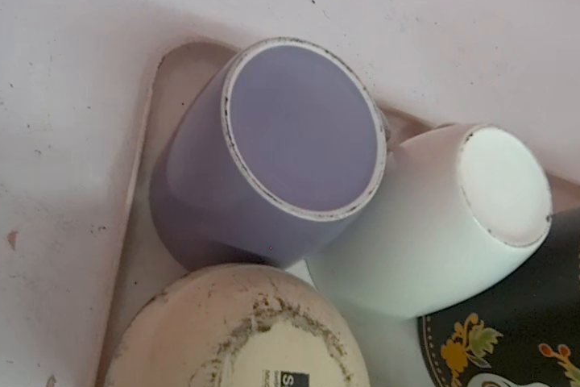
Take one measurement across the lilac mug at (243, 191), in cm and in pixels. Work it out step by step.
Physical size ≈ 10.9 cm
Endpoints: (180, 262), (351, 71)
Apparent size = √((351 − 180)² + (262 − 71)²) = 256 px
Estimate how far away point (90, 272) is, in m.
0.251
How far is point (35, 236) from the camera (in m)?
0.247
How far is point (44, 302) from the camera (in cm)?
24.0
